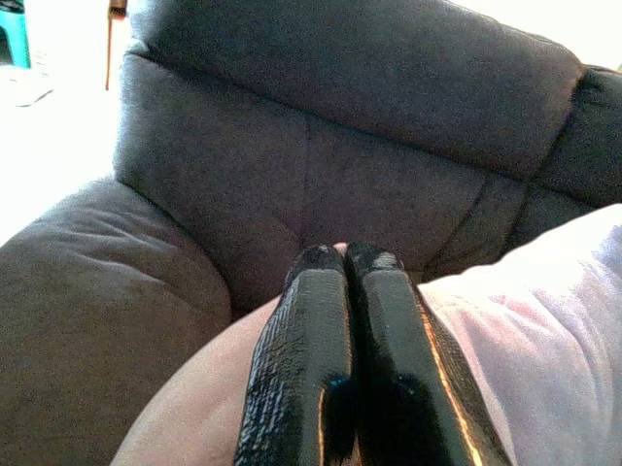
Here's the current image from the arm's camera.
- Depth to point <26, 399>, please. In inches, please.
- 11.6 inches or so.
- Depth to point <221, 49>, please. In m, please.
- The depth is 0.513 meters.
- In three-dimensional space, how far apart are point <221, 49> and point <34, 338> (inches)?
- It comes to 15.5 inches.
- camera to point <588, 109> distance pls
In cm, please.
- Roughly 63.7 centimeters from the viewpoint.
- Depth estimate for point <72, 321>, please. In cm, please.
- That's 36.3 centimeters.
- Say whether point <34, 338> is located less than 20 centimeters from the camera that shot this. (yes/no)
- No.
